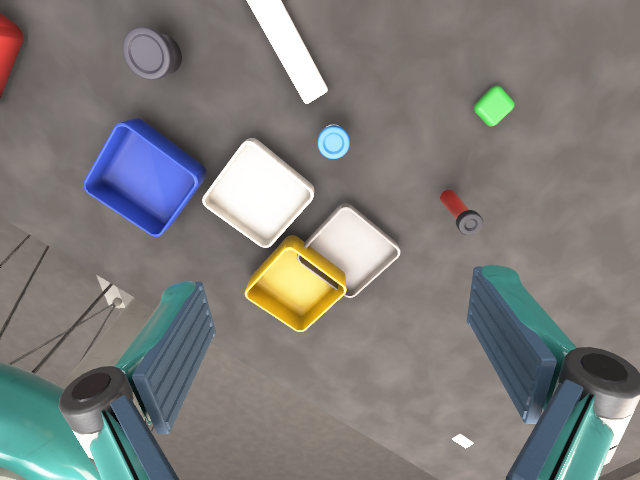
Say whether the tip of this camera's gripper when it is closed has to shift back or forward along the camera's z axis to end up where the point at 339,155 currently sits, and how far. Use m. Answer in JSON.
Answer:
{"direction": "forward", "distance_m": 0.210}

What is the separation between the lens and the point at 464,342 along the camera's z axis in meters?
0.491

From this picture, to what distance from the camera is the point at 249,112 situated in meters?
0.362

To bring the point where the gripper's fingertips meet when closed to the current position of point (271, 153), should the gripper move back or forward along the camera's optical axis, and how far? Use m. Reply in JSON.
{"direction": "forward", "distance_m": 0.232}

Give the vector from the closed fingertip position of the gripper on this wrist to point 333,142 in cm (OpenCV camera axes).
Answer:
(0.7, -11.5, 20.7)

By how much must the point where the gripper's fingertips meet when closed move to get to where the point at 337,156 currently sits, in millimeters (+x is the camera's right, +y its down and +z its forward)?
(11, -103, 211)

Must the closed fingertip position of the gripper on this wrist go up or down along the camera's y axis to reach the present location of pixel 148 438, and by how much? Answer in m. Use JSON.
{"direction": "down", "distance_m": 0.020}

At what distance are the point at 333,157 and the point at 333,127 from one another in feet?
0.092

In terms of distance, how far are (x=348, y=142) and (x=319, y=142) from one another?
0.090 feet

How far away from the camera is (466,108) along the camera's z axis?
0.355m

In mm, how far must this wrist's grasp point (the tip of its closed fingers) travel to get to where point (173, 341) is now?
58

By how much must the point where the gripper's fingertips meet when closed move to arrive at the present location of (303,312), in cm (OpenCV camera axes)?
(-2.8, 7.2, 33.3)

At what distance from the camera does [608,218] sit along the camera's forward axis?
0.403m

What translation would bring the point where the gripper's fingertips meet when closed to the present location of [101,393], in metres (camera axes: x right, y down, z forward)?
(-0.059, 0.015, -0.047)

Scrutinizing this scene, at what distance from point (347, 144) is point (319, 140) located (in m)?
0.027

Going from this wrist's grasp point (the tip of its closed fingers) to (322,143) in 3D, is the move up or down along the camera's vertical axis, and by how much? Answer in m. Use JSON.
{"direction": "up", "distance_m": 0.114}

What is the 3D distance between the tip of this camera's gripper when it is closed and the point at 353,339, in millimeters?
379

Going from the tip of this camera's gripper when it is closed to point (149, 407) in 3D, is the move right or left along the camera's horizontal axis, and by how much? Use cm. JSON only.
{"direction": "left", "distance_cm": 5.3}

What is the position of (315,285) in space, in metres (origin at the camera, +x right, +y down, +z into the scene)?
(-0.006, 0.057, 0.449)

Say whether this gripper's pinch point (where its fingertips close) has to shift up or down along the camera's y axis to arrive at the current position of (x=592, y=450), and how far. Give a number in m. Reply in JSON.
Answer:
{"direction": "down", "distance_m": 0.021}
